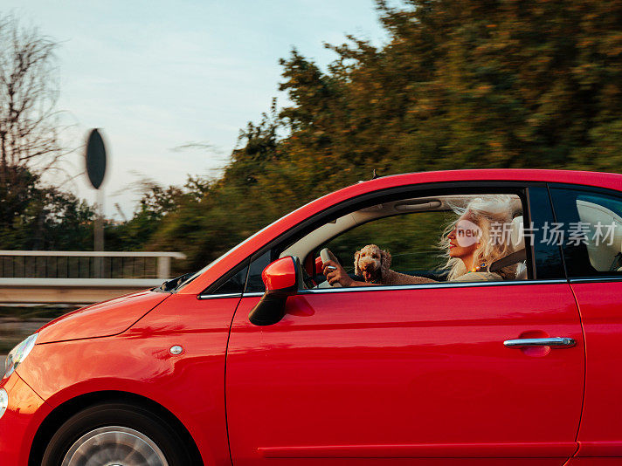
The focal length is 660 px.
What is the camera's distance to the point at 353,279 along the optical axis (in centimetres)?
355

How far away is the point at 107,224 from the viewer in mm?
10318

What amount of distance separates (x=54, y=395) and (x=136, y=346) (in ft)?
1.32

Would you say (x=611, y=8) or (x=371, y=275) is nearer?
(x=371, y=275)

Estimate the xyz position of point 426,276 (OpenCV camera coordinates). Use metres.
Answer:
(0.64, 0.24, 3.69)

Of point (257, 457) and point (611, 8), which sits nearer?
point (257, 457)

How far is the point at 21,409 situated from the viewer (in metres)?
2.82

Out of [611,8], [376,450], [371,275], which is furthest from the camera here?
[611,8]

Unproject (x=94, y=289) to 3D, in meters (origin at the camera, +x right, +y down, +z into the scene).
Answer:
(-2.46, 0.64, 7.51)

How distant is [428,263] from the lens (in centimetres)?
378

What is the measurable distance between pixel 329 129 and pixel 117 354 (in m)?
9.32

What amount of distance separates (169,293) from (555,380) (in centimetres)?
164

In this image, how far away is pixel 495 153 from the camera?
27.3 ft

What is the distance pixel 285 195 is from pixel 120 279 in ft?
10.5

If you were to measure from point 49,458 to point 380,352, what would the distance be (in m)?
1.46

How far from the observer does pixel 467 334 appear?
2606 mm

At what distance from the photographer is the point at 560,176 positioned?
9.51 ft

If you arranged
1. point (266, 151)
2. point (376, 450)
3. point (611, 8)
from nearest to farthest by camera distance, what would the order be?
point (376, 450), point (611, 8), point (266, 151)

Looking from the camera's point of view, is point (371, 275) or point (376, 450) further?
point (371, 275)

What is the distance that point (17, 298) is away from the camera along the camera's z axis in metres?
7.53

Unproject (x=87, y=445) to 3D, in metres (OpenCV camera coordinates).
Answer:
(-0.93, 0.89, 2.76)

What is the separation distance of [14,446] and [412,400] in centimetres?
169

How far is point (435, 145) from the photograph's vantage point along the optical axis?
8.76m
